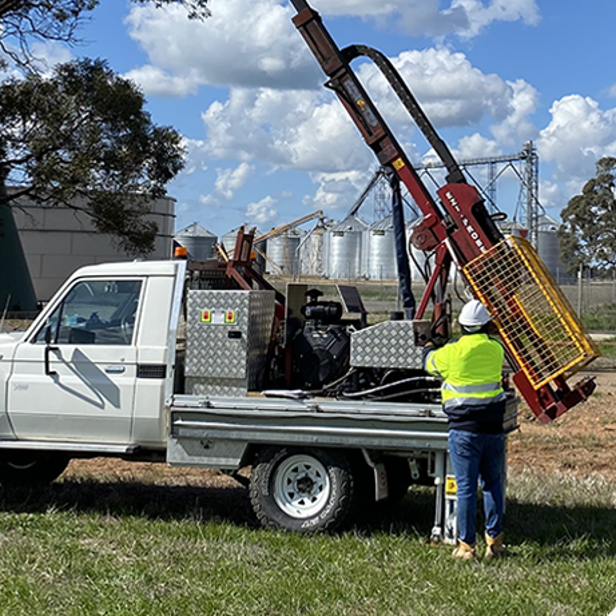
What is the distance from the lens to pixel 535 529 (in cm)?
714

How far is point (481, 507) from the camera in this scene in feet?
24.7

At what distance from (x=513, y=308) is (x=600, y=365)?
815 cm

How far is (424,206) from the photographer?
638 cm

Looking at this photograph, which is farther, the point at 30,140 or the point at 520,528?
the point at 520,528

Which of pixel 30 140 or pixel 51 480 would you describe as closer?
pixel 30 140

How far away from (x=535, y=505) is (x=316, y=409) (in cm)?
203

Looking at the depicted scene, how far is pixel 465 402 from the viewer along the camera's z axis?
6.46 metres

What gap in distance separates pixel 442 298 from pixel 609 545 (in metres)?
1.74

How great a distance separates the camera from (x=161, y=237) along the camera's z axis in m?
5.62

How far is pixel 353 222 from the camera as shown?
539 cm

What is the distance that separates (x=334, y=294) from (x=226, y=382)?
3.08 feet

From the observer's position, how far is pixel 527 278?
20.7 feet

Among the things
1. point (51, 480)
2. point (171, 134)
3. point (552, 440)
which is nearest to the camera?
point (171, 134)

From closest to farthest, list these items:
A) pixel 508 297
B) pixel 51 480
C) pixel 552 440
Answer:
pixel 508 297 < pixel 51 480 < pixel 552 440

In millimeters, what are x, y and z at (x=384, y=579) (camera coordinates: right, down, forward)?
(386, 1381, 5589)

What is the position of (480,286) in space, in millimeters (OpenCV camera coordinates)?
(1018, -127, 6484)

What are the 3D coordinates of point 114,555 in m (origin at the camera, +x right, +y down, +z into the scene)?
(-1.05, 1.34, 5.87)

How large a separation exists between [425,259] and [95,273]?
6.71ft

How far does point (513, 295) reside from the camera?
6.43 metres

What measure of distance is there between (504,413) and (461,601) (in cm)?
162

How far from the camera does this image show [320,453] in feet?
23.0

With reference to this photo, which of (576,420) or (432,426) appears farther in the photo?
(576,420)
